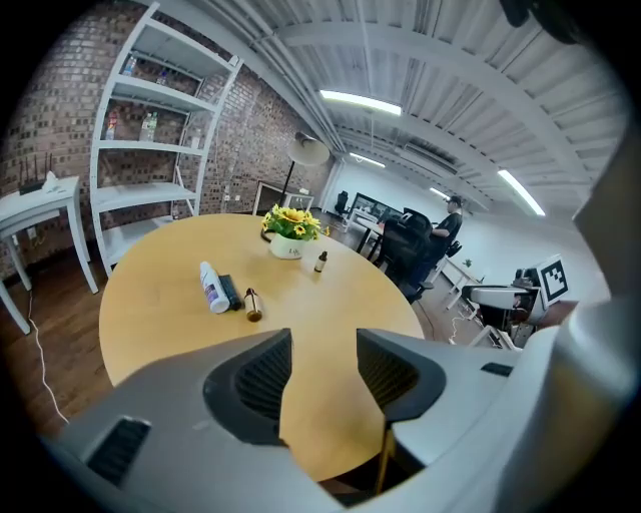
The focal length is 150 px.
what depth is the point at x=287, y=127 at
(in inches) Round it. 102 in
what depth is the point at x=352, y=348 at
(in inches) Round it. 12 in
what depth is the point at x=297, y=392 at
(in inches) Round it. 8 in
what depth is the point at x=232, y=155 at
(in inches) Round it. 74 in
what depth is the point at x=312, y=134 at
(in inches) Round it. 138 in
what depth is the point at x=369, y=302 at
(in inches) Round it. 20 in
